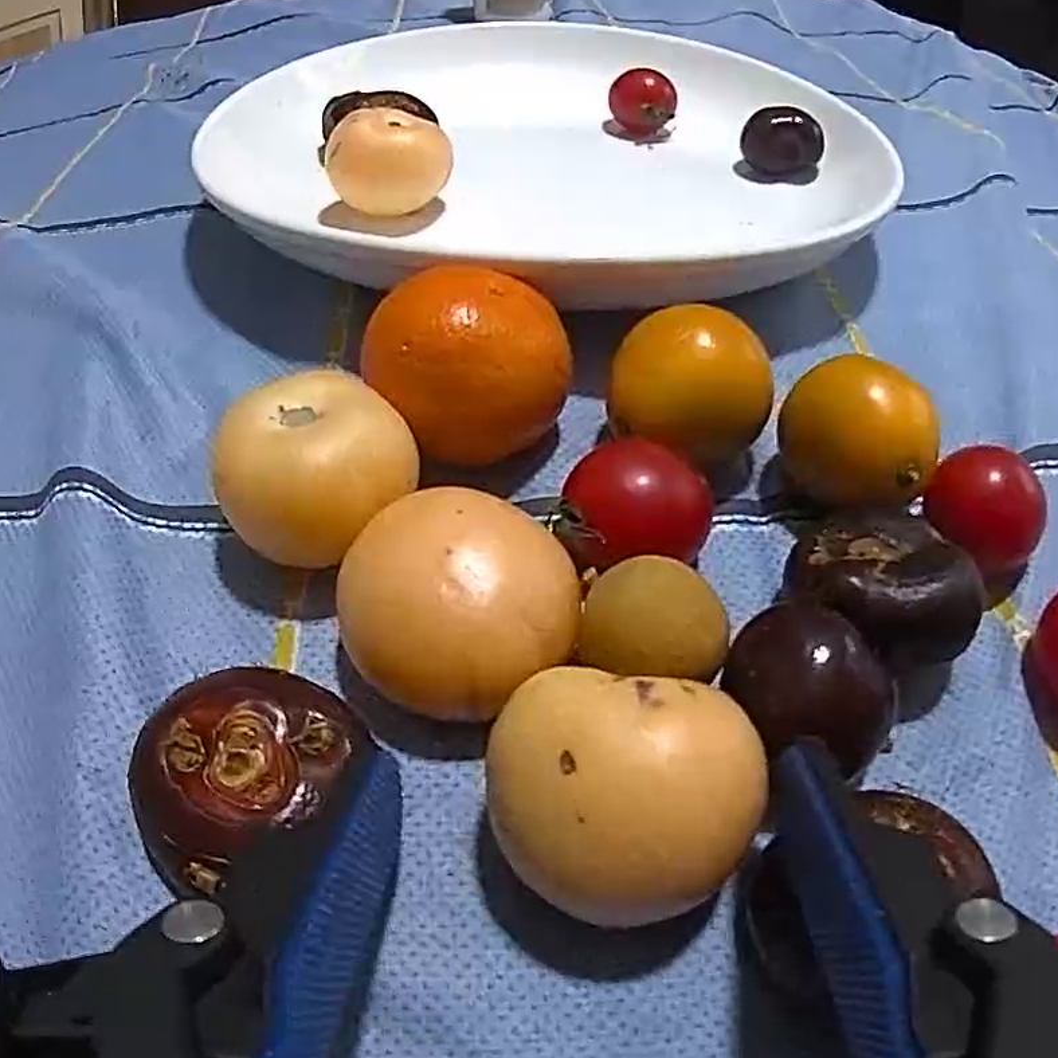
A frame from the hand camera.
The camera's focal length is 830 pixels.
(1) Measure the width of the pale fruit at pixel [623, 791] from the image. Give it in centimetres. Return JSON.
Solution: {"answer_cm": 3.9}
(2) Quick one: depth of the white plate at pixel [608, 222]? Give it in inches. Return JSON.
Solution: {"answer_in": 10.4}
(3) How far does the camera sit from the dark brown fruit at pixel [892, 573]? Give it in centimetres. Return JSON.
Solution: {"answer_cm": 14.5}
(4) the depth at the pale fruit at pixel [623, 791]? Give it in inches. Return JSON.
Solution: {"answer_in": 4.1}
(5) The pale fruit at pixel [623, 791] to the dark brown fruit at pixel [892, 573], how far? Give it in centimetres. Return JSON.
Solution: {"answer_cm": 7.2}
